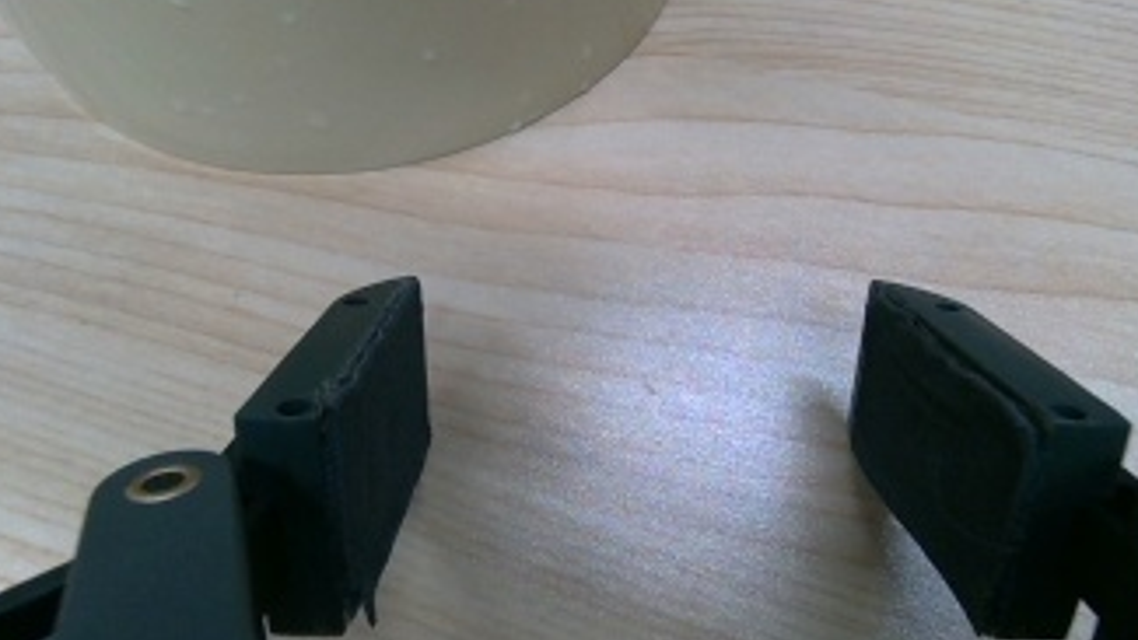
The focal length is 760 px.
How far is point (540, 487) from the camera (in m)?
0.102
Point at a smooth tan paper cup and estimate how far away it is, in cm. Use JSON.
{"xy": [285, 29], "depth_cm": 9.9}
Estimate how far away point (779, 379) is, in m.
0.110
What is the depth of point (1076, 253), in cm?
12.1
